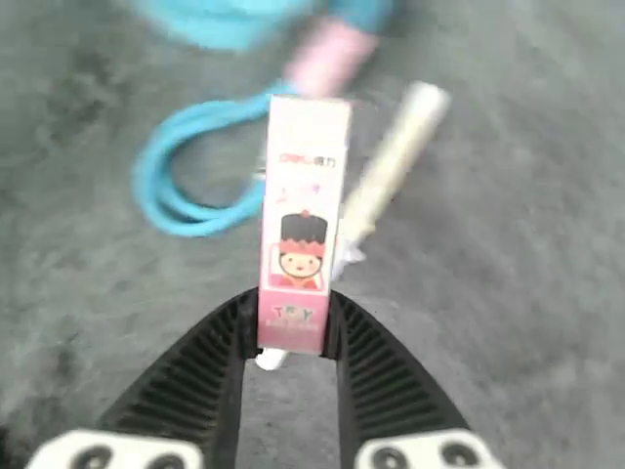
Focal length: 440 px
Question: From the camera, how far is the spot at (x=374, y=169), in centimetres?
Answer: 18.3 centimetres

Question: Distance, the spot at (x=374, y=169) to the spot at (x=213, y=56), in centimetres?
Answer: 7.9 centimetres

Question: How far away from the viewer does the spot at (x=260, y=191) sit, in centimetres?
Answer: 18.5 centimetres

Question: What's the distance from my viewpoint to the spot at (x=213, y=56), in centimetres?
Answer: 17.6 centimetres

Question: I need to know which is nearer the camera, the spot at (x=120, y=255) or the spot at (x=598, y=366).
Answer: the spot at (x=120, y=255)

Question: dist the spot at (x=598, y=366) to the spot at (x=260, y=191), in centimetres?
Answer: 18.8 centimetres

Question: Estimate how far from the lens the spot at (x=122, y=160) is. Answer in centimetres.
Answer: 18.1 centimetres

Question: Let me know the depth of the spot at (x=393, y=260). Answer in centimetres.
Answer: 20.0 centimetres

